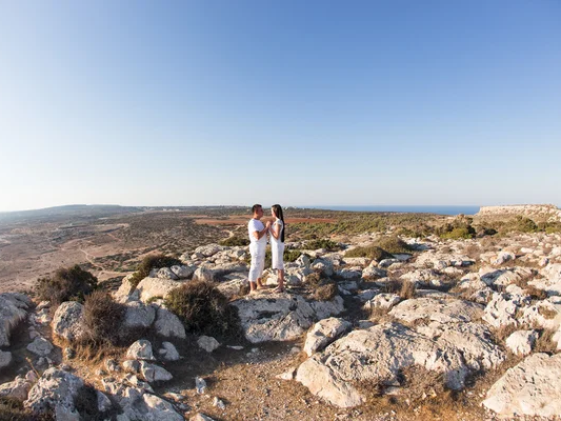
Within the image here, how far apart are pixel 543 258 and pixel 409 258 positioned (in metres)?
5.38

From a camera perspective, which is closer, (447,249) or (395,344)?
(395,344)

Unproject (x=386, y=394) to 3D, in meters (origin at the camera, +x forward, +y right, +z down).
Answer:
(5.34, 1.77, 3.09)

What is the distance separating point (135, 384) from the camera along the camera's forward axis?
215 inches

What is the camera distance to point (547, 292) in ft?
28.5

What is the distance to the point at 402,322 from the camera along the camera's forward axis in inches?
292

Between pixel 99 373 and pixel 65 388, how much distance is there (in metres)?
1.69

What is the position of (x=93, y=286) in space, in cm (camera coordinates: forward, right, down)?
(1088, -668, 273)

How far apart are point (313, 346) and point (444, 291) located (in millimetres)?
5985

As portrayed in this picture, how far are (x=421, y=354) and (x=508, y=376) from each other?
130cm

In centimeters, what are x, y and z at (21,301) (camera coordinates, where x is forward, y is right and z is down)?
(928, -796, 281)

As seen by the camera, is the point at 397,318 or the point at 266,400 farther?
the point at 397,318

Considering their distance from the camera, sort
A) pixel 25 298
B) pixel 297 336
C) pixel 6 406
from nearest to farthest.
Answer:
pixel 6 406 → pixel 297 336 → pixel 25 298

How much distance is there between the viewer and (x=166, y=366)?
6283 millimetres

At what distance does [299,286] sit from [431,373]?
454 centimetres

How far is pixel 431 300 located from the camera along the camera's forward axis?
8.33m

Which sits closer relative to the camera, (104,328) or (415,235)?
(104,328)

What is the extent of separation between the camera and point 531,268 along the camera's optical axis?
11.4 metres

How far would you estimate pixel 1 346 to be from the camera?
6.58 m

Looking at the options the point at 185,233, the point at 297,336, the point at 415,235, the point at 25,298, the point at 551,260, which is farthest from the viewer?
the point at 185,233

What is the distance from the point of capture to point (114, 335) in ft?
22.2

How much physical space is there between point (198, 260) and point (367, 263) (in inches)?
379

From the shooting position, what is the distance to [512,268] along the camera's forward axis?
11.7 metres
